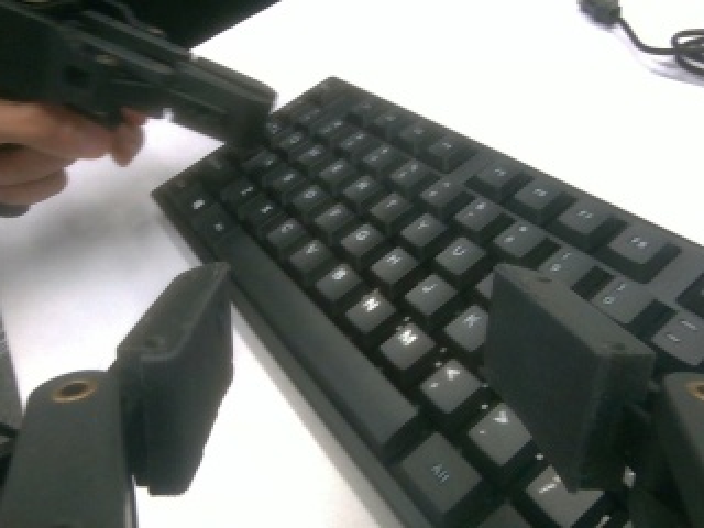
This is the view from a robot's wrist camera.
* **bottom key rows position in the image:** (423, 221)
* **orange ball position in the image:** No orange ball in view
